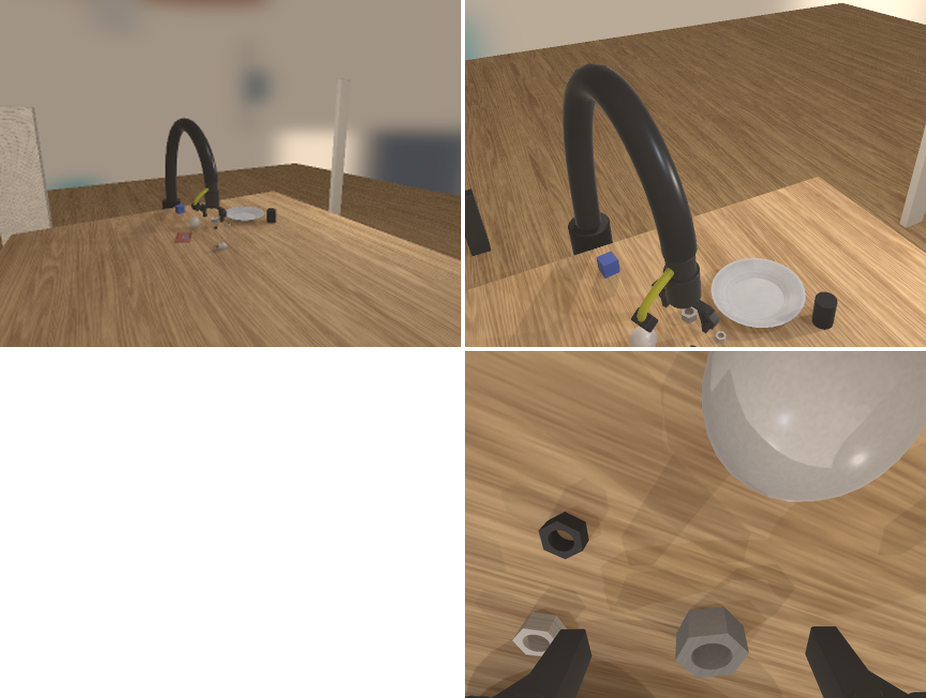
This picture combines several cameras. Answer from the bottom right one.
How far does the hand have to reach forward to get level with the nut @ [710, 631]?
Approx. 0.6cm.
